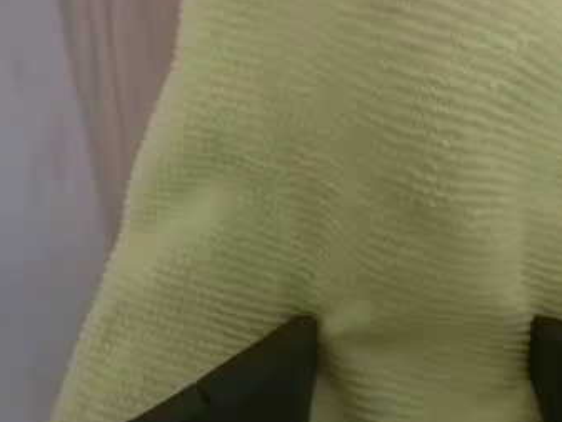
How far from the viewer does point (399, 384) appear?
98mm

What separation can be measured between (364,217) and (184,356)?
0.04 meters

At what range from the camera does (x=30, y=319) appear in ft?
0.36

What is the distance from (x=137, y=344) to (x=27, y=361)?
0.075 feet

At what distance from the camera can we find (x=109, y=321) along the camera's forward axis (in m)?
0.10

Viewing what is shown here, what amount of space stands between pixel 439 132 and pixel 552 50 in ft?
0.09

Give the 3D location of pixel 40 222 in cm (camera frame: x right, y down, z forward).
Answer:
(-4.4, 0.2, 11.1)

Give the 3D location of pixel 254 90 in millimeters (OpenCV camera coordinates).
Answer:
(-4, -22, 101)

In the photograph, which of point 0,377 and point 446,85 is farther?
point 0,377

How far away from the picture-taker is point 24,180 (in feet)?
0.36

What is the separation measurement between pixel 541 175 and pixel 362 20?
0.04 m

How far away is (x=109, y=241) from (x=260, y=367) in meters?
0.04

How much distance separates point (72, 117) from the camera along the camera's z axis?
110 mm

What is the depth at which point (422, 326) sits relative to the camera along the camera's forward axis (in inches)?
3.81

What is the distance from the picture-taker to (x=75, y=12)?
11.1cm

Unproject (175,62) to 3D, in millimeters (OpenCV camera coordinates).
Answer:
(-18, -27, 105)

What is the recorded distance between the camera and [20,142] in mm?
112

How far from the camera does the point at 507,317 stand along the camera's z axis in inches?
3.72

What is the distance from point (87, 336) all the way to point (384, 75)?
0.07m
